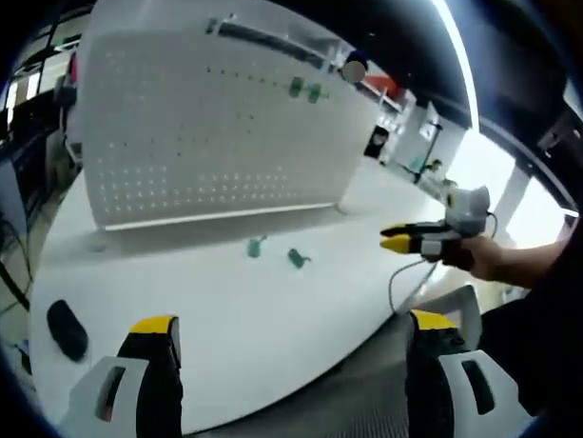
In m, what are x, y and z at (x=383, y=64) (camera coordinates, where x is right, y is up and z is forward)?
(1.852, 3.118, 2.867)

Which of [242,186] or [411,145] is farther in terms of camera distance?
[411,145]

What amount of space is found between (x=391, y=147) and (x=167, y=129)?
5.138m

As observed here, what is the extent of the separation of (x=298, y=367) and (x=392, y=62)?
4499 millimetres

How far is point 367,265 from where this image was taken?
0.473 metres

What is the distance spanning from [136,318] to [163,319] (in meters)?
0.214

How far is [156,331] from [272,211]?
477mm

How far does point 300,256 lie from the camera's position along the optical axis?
1.320ft

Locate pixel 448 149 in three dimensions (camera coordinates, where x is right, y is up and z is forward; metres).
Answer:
(4.039, 1.796, 3.829)

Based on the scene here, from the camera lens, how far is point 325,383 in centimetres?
21.7

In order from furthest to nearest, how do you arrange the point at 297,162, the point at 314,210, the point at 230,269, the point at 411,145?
the point at 411,145 > the point at 314,210 > the point at 297,162 > the point at 230,269

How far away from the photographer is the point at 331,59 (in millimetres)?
2168

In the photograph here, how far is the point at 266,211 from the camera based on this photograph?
1.746 ft

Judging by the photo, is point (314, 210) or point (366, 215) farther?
point (366, 215)

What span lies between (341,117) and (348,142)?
0.301ft

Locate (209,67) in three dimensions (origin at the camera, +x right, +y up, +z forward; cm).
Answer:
(-13.3, 24.9, 24.2)

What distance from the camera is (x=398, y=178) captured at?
1653 mm

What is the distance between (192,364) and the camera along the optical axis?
0.190 meters

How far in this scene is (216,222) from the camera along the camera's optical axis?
437 millimetres

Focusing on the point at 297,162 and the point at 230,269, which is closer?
the point at 230,269

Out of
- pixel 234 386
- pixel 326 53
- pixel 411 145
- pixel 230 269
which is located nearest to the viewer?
pixel 234 386

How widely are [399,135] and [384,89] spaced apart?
149.9 centimetres

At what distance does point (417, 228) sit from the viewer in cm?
30.2
